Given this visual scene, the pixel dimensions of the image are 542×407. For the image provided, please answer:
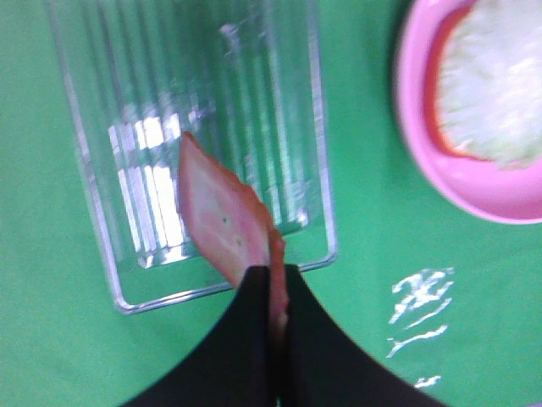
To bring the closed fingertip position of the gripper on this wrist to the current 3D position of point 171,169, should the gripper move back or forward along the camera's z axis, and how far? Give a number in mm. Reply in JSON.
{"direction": "forward", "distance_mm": 168}

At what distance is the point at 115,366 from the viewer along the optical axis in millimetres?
304

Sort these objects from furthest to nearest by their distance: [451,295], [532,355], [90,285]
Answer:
[532,355] > [451,295] > [90,285]

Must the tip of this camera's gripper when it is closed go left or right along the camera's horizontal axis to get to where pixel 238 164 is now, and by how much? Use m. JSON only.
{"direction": "left", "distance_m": 0.022}

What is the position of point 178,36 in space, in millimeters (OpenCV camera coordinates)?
(-59, -96, 274)

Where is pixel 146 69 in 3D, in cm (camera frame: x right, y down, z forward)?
(-8.0, -7.5, 27.3)

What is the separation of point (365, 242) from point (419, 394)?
27.6 cm

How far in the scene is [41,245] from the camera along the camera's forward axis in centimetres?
28.0

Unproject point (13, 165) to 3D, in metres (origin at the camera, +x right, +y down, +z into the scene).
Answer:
(-0.162, -0.012, 0.268)

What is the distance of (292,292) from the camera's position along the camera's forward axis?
0.098m

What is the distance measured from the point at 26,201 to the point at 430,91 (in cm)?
27.9

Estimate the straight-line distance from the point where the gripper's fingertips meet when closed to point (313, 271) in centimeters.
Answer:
21.1

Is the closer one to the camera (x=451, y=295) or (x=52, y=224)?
(x=52, y=224)

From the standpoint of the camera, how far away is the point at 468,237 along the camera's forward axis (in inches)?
13.80

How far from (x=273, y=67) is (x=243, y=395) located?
0.838ft

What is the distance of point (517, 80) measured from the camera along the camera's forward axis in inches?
11.74

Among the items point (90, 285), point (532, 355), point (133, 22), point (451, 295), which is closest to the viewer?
point (133, 22)

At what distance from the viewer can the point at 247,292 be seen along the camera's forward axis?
0.098 m

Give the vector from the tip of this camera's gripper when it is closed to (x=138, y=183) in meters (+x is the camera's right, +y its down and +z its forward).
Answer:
(-0.089, -0.033, 0.165)

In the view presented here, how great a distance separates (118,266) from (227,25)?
0.590ft

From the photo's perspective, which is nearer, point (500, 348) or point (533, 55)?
point (533, 55)

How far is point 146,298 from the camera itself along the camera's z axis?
0.986ft

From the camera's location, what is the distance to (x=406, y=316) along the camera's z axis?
0.351 meters

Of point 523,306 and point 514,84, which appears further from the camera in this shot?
point 523,306

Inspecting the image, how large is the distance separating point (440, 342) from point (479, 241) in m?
0.093

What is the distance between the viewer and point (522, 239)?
0.363m

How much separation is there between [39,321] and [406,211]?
280 mm
